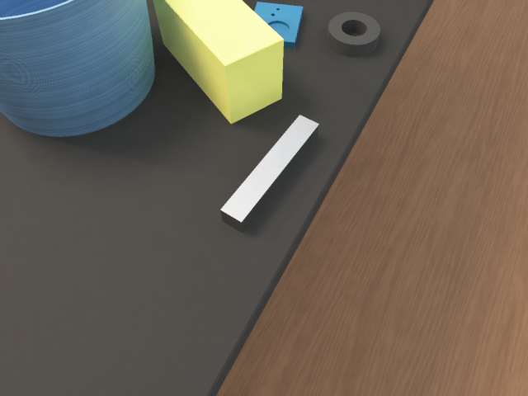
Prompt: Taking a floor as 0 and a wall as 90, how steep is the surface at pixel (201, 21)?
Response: 0°.

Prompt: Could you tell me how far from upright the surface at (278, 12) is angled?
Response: 89°.

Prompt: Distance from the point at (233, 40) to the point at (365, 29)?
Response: 206 mm.

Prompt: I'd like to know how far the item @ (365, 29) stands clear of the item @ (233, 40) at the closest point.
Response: 103 mm.

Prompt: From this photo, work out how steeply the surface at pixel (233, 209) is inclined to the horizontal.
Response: 0°.

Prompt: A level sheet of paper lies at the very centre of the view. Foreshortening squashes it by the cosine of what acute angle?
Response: 32°.

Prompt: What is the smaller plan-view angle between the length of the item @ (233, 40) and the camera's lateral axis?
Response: 56°.

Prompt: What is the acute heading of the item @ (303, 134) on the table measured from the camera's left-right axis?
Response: 56°.

